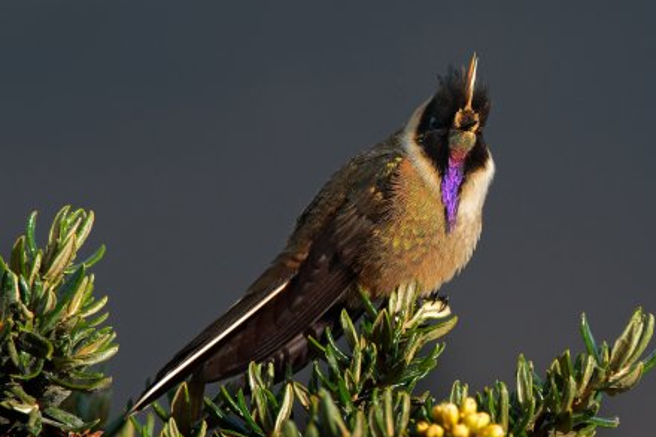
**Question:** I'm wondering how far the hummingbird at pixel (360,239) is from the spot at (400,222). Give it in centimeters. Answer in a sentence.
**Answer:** From the spot at (400,222) to the hummingbird at pixel (360,239) it is 1.0 cm.

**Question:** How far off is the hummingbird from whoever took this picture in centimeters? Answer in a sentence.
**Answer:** The z-distance from the camera to the hummingbird is 34.6 cm.

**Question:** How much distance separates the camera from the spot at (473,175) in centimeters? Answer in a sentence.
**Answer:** Relative to the camera, the spot at (473,175) sits at a depth of 35.7 cm.

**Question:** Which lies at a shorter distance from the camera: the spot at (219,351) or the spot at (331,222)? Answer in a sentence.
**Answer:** Of the spot at (219,351) and the spot at (331,222), the shallower in depth is the spot at (219,351).

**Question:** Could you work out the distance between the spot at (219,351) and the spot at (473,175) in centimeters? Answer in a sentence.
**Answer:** The estimated distance from the spot at (473,175) to the spot at (219,351) is 8.3 cm.

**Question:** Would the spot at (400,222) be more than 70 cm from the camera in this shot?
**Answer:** no

